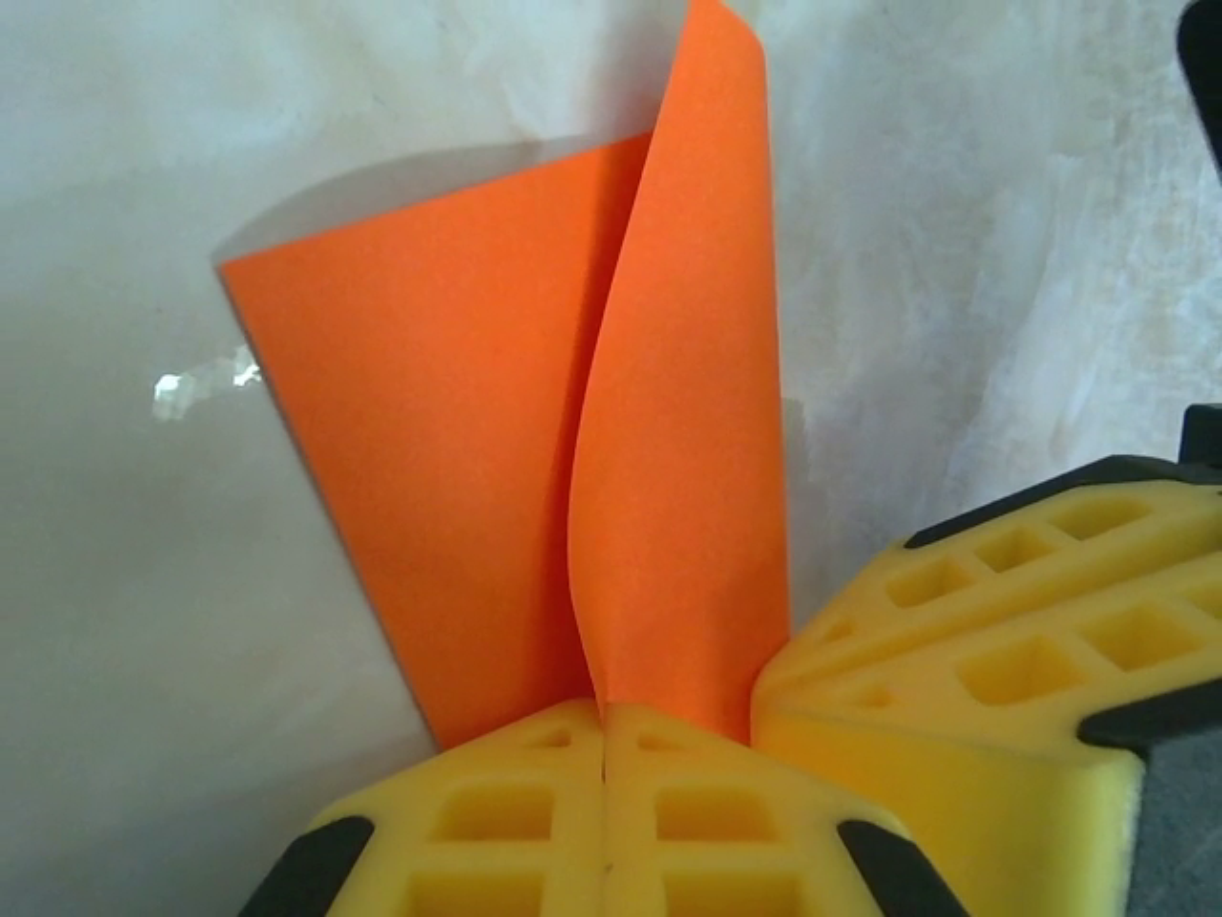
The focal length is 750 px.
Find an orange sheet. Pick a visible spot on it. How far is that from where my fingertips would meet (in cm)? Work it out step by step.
Where the fingertips would meet: pixel (605, 739), depth: about 9.4 cm
Orange sheet: pixel (524, 495), depth: about 8.5 cm
Ahead = object depth - fingertip depth = 8.5 - 9.4 = -0.9 cm
Right of the fingertips: about -0.9 cm
Down from the fingertips: about -3.1 cm
Straight-line distance = sqrt(ahead^2 + right^2 + down^2) = sqrt((-0.9)^2 + (-0.9)^2 + (-3.1)^2) = 3.4 cm
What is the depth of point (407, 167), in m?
0.075
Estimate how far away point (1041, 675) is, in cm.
7.4
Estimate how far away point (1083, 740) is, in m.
0.062
